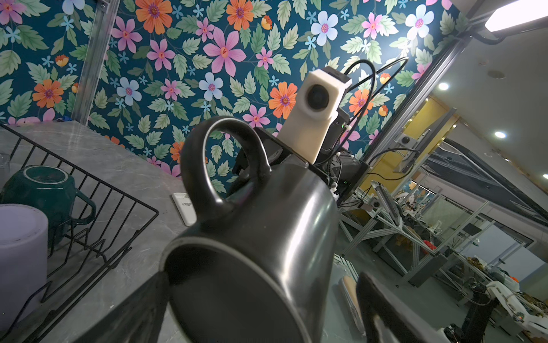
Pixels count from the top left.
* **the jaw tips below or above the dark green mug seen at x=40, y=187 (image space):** below
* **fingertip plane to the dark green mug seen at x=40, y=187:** 18.1 cm
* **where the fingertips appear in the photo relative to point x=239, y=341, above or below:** above
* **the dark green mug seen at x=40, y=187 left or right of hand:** left
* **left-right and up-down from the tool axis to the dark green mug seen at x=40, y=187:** 31.9 cm to the left, 5.2 cm down
